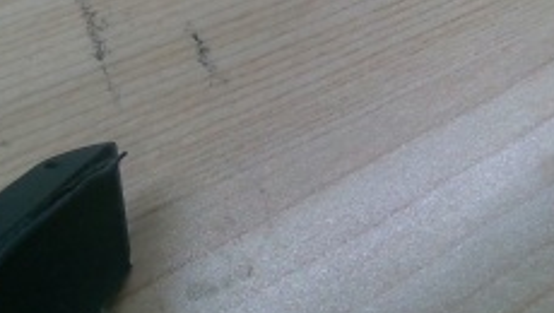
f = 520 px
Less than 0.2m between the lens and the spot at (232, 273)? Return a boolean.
true
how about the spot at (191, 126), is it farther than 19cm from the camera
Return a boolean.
false
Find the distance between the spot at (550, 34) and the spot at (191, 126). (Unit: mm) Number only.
82
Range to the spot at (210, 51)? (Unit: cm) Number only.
11.8
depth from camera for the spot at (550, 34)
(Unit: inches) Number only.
4.4
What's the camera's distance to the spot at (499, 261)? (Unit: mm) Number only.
94
